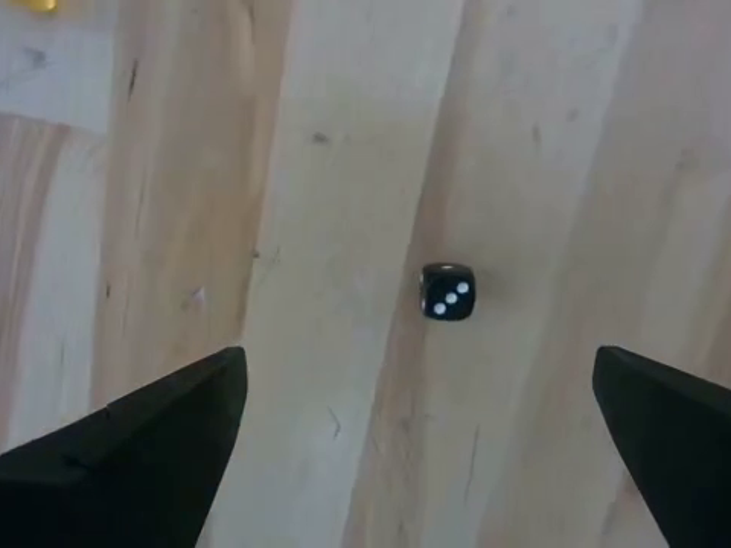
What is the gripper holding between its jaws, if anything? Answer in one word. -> Nothing
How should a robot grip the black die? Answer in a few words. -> Gently, by two opposite sides
Compute the depth of the spot at pixel [293, 296] in camera coordinates. -> 15 centimetres from the camera.
Say how far the small black die at [446, 293] is from the spot at pixel [354, 487]. -> Around 8 centimetres.
Checking: how far is the small black die at [446, 293] from my camera right now? -> It's roughly 13 centimetres from the lens.
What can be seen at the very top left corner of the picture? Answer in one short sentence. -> It is a small, shiny yellow object that is partly cut off by the edge.
How far is the spot at pixel [721, 206] from me, looking through this camera? -> Roughly 14 centimetres from the viewpoint.
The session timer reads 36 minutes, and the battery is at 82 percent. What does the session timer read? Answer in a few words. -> 36 minutes
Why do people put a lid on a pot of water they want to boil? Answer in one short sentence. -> A lid keeps the heat in so the water boils sooner.
